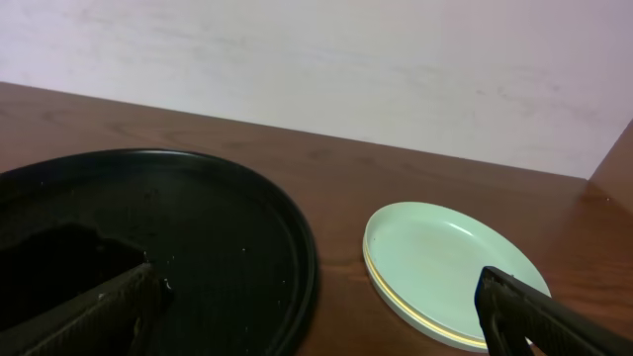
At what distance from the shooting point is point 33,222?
313mm

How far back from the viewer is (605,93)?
54.4 cm

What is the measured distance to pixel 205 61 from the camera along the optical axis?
544 millimetres

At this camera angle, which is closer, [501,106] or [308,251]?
[308,251]

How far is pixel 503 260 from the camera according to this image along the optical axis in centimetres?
34.8

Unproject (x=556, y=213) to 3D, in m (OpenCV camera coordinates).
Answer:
(0.367, 0.055, 0.481)

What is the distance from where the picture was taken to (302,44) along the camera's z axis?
20.49 inches

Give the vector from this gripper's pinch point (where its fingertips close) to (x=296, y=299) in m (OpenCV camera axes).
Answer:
(-0.015, 0.072, 0.186)

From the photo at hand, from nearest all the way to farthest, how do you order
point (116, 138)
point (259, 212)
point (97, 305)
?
point (97, 305)
point (259, 212)
point (116, 138)

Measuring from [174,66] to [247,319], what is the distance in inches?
18.21

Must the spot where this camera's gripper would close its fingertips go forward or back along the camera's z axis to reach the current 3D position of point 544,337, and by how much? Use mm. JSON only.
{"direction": "back", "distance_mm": 28}

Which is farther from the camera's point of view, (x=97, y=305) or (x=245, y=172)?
(x=245, y=172)

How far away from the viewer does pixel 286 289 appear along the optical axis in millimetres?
290

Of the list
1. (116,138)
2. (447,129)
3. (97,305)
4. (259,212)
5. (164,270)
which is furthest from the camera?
(447,129)

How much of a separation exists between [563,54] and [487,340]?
0.61 m

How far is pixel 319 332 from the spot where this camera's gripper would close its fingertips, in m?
0.19

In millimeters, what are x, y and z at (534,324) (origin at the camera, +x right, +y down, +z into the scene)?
(49, 33, 70)

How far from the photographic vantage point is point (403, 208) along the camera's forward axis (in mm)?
384

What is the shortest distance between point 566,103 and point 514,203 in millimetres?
225

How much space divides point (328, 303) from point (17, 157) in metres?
0.43

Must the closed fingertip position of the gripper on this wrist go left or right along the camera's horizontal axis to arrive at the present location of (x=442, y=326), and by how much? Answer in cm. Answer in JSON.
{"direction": "right", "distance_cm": 10.8}

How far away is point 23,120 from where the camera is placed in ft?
1.60

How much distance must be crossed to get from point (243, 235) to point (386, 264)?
0.497ft

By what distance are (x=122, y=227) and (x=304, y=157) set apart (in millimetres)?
273

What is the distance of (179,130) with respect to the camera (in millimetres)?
532

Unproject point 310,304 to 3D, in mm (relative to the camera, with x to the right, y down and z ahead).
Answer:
(-3, 107, 269)

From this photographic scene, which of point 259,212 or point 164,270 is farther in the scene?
point 259,212
